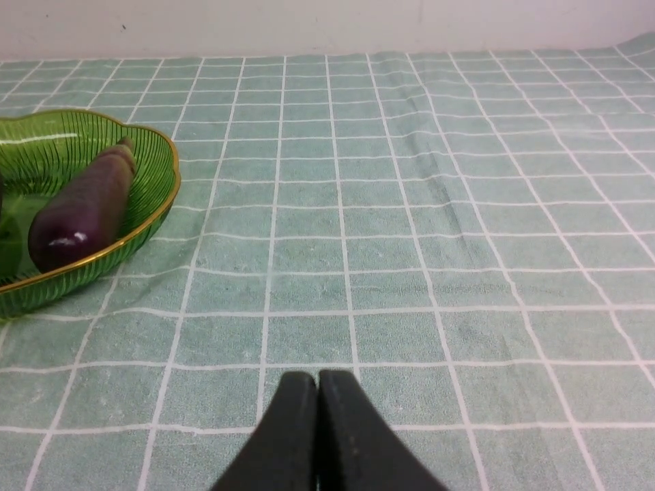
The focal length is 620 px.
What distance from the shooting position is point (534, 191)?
18.32 inches

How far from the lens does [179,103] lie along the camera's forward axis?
612 millimetres

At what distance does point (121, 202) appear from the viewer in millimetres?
406

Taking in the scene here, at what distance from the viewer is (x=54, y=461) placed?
26.3 cm

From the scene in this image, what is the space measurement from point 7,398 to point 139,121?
1.125 ft

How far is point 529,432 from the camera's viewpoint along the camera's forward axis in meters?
0.282

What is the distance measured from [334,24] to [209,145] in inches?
10.72

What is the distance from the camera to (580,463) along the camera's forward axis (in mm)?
270

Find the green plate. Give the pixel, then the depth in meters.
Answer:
(147,157), 0.453 meters

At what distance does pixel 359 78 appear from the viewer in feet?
2.198

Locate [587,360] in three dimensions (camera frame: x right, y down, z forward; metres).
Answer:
(0.131, 0.058, 0.321)

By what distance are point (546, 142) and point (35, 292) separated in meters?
0.415

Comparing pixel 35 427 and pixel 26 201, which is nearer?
pixel 35 427

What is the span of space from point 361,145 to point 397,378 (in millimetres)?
271

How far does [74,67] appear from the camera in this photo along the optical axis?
70.0cm

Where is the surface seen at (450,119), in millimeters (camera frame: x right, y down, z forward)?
(112, -115, 576)

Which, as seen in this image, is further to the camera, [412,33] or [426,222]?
[412,33]

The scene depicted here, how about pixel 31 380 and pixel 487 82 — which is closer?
pixel 31 380
